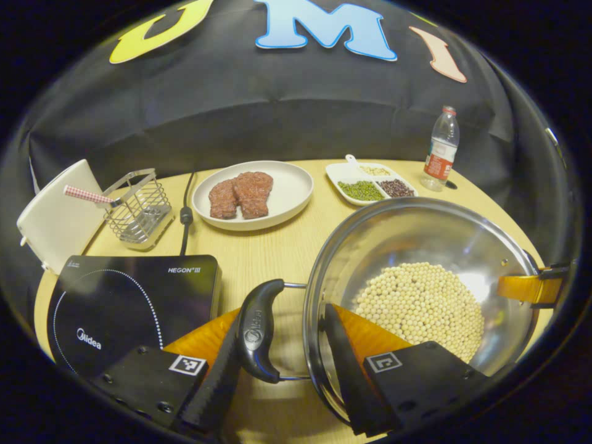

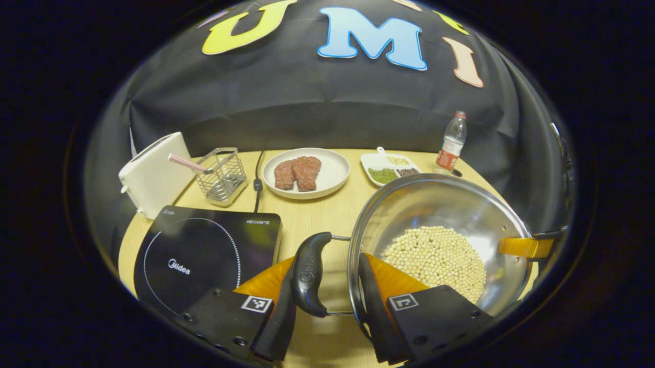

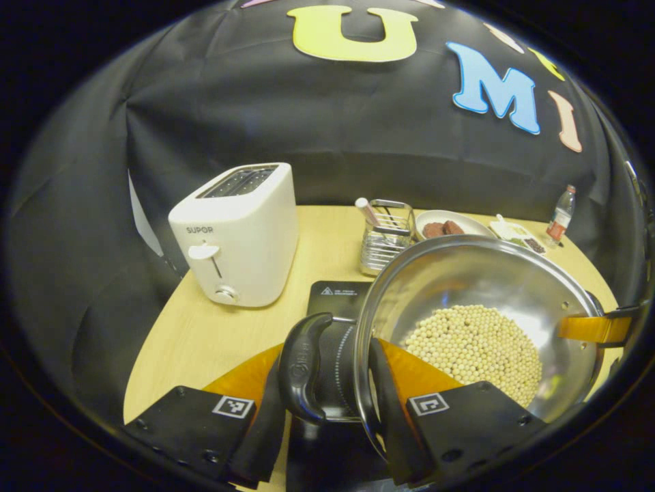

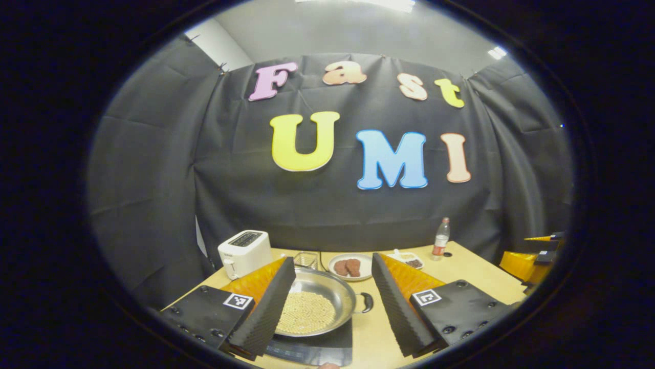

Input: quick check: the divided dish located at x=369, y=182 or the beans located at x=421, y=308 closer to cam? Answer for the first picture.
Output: The beans
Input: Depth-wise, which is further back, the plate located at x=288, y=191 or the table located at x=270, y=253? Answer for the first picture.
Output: The plate
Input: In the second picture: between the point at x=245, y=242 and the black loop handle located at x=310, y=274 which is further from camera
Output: The point at x=245, y=242
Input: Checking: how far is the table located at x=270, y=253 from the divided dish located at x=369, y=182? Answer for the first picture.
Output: Roughly 9.6 inches
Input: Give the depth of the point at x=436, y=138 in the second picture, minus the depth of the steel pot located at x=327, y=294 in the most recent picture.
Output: 4.4 inches
